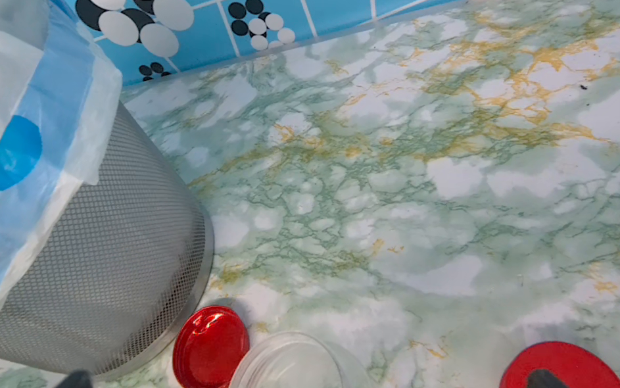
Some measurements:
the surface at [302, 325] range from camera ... 37.2 cm.
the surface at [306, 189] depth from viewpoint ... 44.0 cm.
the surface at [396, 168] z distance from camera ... 42.1 cm.
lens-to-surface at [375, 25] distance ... 54.1 cm.
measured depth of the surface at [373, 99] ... 47.6 cm.
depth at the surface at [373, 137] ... 44.9 cm.
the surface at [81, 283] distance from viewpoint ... 31.3 cm.
